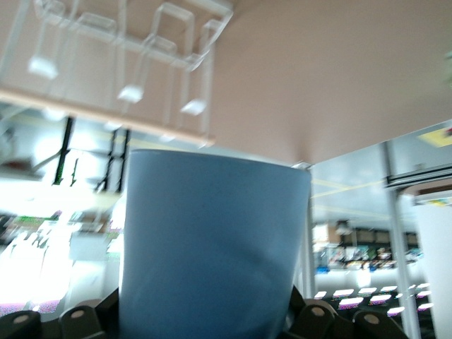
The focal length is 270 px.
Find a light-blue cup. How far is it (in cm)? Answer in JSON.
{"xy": [212, 240], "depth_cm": 8.4}
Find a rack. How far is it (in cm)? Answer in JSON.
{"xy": [140, 49], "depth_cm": 43.6}
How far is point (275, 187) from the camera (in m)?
0.09
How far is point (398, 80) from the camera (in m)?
0.50
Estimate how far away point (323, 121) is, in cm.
66.1
